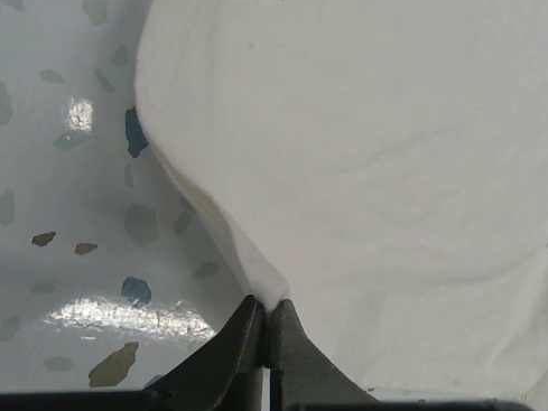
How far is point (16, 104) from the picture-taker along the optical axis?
0.565ft

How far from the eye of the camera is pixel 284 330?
10.6cm

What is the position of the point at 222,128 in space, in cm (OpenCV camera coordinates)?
(-2.5, -3.7, 21.8)

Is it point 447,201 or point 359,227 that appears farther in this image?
point 447,201

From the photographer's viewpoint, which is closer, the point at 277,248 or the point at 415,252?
the point at 277,248

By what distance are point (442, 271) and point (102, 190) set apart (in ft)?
0.818

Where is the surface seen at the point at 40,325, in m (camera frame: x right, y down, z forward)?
(-0.098, 0.050, 0.184)

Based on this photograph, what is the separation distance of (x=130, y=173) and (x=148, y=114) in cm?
2.7

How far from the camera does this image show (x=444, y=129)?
308mm

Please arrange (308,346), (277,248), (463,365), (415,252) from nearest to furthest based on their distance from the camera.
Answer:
(308,346)
(277,248)
(415,252)
(463,365)

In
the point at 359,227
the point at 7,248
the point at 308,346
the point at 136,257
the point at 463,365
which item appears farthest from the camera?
the point at 463,365

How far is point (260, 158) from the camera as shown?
0.757 ft

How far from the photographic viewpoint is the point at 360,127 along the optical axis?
26.5 centimetres

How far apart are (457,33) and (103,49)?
23.7cm

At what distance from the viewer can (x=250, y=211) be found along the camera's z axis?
22.9 centimetres

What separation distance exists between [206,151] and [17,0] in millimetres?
92

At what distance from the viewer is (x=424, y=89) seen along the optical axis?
0.292m

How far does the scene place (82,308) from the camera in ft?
0.629

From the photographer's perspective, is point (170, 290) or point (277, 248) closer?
point (170, 290)

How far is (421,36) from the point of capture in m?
0.285

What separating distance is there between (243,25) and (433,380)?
29.2 centimetres

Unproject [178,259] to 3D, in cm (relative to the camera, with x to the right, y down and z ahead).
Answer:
(-4.6, 2.6, 21.3)

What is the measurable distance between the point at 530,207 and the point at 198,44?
331 millimetres
